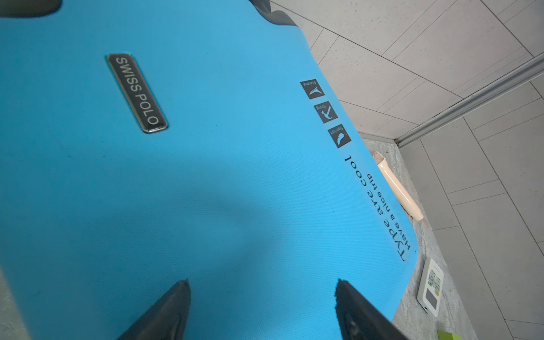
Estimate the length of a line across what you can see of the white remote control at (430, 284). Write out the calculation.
Real span ≈ 13.2 cm
Opposite edges: (426, 311), (435, 262)
Apparent span = √((435 − 426)² + (311 − 262)²) = 50 px
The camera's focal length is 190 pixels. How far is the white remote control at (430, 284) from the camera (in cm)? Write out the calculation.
Distance from the camera = focal length × real span ÷ apparent span = 190 × 13.2 ÷ 50 = 50.2 cm
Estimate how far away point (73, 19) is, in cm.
12.3
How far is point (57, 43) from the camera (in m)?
0.115
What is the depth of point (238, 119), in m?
0.152
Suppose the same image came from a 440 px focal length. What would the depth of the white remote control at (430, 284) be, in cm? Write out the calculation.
Distance from the camera = focal length × real span ÷ apparent span = 440 × 13.2 ÷ 50 = 116.2 cm
